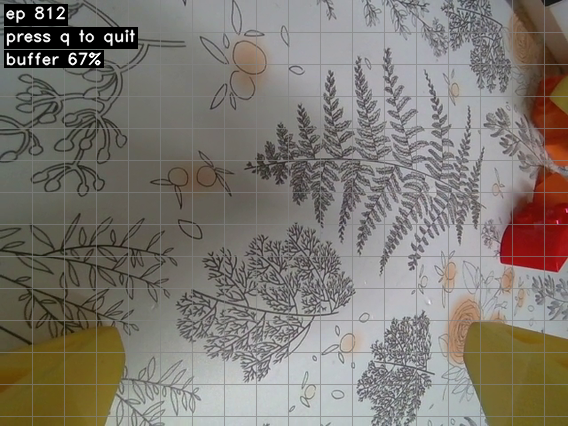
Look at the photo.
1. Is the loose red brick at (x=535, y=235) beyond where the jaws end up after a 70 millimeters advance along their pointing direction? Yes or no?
Yes
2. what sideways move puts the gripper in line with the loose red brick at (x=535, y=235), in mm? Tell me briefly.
Close to 153 millimeters to the right.
